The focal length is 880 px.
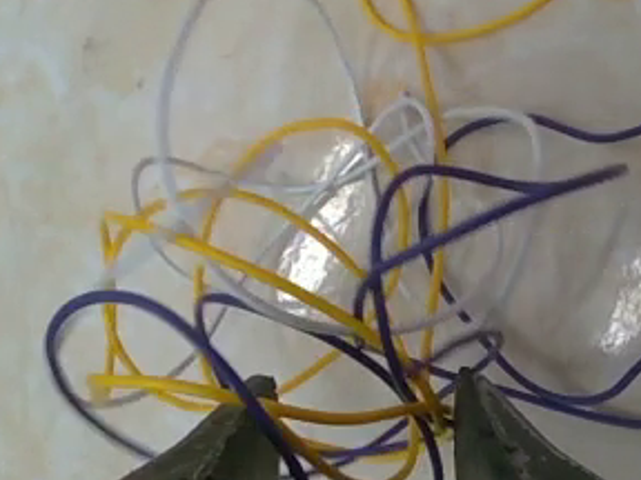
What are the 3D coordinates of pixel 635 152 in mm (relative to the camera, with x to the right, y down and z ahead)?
(67, -19, 182)

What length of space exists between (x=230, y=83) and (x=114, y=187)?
4.6 cm

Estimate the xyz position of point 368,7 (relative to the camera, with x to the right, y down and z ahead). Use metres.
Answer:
(0.012, -0.057, 0.216)

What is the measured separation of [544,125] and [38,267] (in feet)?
0.50

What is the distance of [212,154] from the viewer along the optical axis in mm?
235

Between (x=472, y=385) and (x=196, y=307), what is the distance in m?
0.11

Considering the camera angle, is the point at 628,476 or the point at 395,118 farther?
the point at 395,118

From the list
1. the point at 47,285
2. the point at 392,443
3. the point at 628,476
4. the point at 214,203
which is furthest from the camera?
the point at 47,285

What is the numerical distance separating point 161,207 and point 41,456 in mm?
82

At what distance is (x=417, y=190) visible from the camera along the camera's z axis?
206 mm

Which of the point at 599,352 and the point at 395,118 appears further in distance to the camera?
the point at 395,118

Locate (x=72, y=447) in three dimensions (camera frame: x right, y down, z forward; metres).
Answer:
(-0.070, 0.059, 0.251)

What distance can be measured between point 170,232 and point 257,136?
0.04 meters

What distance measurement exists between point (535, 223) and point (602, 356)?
3.3 centimetres

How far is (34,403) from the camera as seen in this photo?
0.26 metres

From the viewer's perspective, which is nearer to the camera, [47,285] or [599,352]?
[599,352]

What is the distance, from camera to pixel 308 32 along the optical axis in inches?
8.81

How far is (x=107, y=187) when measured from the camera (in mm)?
252

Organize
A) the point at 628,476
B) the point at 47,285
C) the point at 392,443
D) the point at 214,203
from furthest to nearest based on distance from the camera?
the point at 47,285 → the point at 214,203 → the point at 392,443 → the point at 628,476

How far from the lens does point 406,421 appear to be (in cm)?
20.1

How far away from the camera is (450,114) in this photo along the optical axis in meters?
0.20

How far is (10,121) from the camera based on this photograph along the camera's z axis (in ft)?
0.90

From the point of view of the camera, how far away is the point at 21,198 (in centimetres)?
26.8
